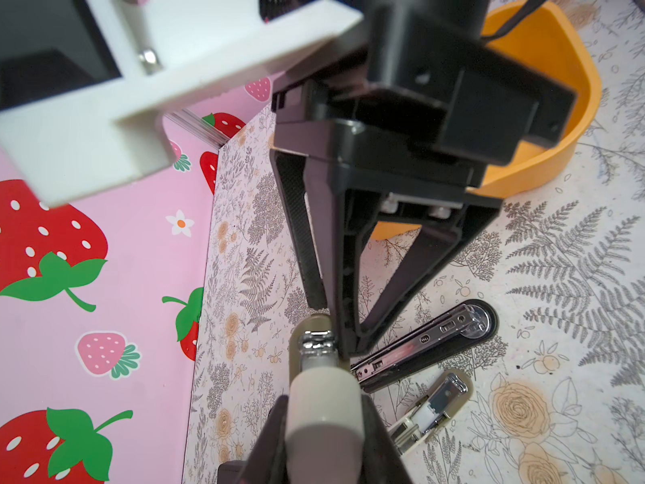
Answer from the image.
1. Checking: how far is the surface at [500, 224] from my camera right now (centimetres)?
26.2 centimetres.
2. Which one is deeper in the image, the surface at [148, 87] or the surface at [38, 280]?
The surface at [38, 280].
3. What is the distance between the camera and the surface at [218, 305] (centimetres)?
54.1 centimetres.
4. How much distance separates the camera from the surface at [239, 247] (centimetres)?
55.4 centimetres.
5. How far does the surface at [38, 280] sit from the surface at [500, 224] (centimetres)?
65.2 centimetres.
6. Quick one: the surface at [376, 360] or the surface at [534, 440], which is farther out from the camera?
The surface at [376, 360].
